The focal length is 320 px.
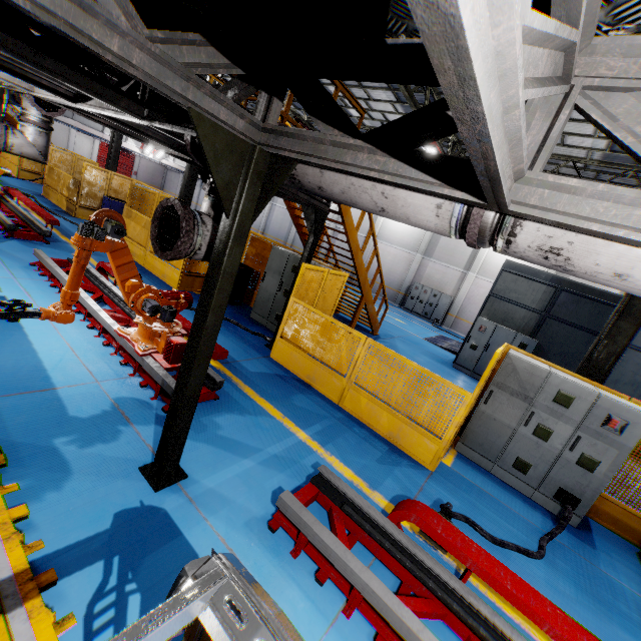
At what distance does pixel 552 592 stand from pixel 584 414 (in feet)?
8.82

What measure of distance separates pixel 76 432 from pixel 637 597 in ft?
24.4

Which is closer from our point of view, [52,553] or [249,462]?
[52,553]

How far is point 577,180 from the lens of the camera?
1509mm

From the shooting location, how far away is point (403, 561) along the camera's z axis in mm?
3160

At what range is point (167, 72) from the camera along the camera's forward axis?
2004 millimetres

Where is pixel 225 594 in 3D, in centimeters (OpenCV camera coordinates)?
(-30, 87, 102)

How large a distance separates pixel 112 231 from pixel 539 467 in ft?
24.7

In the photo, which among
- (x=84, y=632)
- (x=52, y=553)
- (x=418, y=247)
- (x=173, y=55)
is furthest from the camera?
(x=418, y=247)

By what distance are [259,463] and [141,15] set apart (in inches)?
193

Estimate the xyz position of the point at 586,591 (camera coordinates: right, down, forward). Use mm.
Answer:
(3387, 3451, 4082)

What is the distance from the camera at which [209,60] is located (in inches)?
84.9

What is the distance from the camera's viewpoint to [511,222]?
1.81 m

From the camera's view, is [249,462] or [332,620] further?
[249,462]

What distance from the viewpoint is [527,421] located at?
5.62 metres

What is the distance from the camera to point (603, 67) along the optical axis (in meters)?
1.48

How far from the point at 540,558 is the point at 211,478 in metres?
4.45

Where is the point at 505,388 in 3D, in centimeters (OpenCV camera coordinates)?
(336, 123, 584)

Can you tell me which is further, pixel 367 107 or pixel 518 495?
pixel 367 107

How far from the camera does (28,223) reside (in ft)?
30.2

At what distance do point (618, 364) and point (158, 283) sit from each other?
14666mm

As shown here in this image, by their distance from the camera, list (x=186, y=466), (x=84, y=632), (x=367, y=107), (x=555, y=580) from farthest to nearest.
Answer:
1. (x=367, y=107)
2. (x=555, y=580)
3. (x=186, y=466)
4. (x=84, y=632)

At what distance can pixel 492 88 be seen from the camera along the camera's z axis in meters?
0.94
